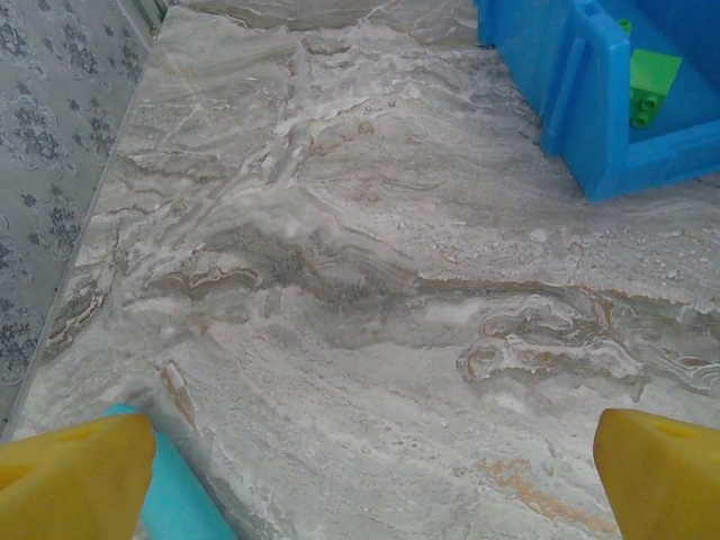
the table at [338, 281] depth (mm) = 308
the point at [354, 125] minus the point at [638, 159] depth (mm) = 119
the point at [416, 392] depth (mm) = 266
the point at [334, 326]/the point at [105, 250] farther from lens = point at [105, 250]
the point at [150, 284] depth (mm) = 332
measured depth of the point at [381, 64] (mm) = 403
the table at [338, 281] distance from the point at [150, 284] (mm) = 145
